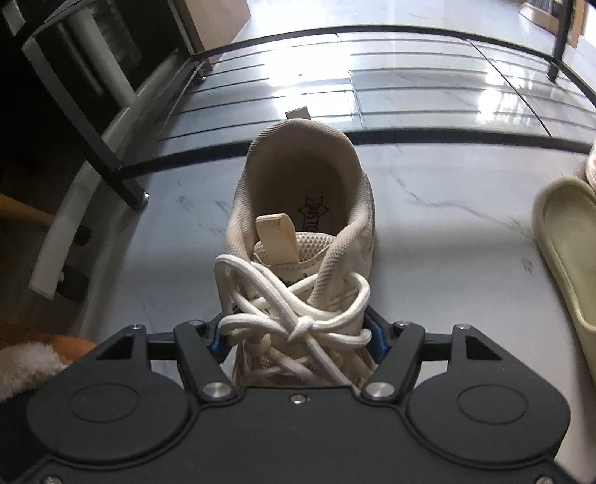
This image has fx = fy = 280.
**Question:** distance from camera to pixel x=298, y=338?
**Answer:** 9.6cm

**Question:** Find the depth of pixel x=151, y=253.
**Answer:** 28.4cm

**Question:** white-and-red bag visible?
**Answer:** nope

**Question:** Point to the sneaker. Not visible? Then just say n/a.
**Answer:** x=304, y=223

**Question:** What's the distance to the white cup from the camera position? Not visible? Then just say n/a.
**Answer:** n/a

